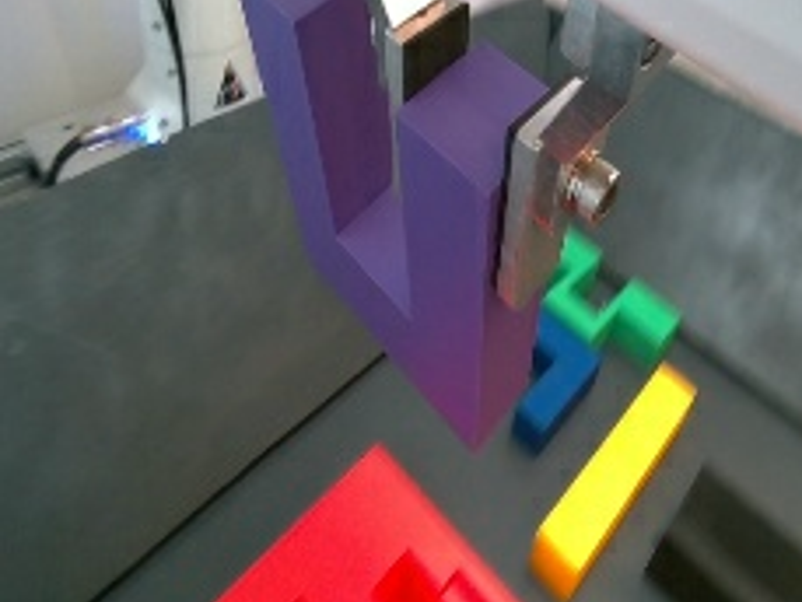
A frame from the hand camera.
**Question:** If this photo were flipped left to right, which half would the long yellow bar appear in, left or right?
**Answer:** left

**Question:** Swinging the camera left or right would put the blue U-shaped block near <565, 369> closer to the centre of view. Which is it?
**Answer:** right

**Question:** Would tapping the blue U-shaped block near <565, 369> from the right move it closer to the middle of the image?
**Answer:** yes

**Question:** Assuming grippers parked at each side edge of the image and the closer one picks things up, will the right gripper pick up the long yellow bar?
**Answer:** yes

